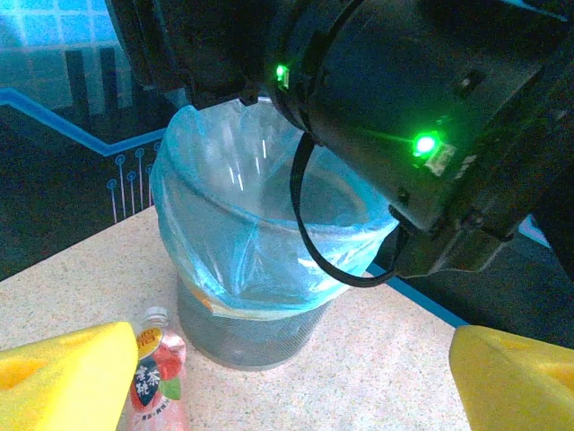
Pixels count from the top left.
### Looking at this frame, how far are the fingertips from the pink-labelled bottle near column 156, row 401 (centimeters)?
The gap is 34.3cm.

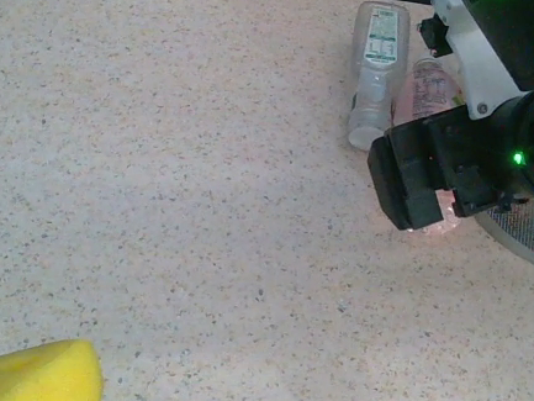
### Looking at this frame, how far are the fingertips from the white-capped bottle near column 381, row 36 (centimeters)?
The gap is 43.7cm.

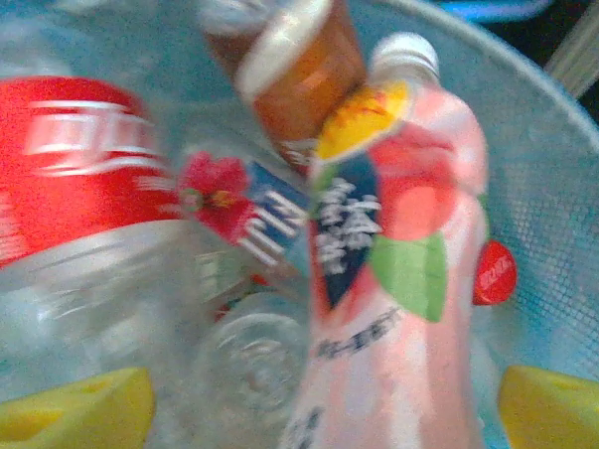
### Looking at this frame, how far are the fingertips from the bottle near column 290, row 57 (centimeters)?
The gap is 11.5cm.

